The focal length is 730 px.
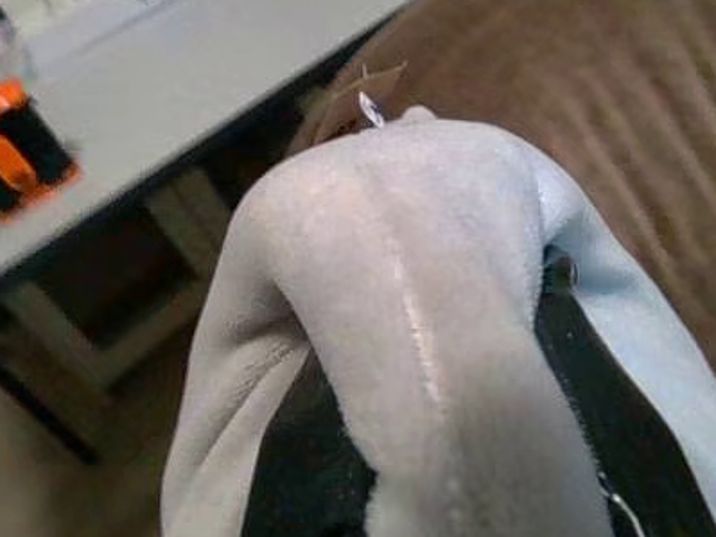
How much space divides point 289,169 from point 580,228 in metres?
0.050

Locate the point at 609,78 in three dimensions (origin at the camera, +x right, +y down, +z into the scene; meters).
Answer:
(0.198, -0.150, 0.558)

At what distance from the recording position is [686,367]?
0.111 metres

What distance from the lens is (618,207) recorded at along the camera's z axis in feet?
1.850

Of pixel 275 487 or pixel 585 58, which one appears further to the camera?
pixel 585 58

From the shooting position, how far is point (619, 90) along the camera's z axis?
55.9 cm

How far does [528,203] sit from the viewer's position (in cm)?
8.0

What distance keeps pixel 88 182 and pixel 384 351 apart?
23.43 inches

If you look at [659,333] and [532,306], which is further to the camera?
[659,333]

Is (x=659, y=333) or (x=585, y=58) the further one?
(x=585, y=58)

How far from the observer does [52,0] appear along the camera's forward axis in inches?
38.20

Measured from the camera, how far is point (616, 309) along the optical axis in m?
0.113

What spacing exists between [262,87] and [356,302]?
57.9cm

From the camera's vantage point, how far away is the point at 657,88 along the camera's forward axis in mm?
561

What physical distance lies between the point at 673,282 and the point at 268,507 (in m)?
0.580

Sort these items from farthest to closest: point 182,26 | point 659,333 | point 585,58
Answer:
point 182,26, point 585,58, point 659,333

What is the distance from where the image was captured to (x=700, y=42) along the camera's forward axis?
1.840 feet

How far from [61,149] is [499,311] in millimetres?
627

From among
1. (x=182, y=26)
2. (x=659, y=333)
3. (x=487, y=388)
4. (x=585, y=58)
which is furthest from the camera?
(x=182, y=26)

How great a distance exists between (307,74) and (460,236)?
569 millimetres

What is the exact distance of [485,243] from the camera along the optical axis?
0.227 feet

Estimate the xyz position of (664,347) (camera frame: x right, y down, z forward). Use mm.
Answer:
(47, 12, 112)

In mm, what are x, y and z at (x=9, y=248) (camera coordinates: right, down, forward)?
(-268, -16, 575)
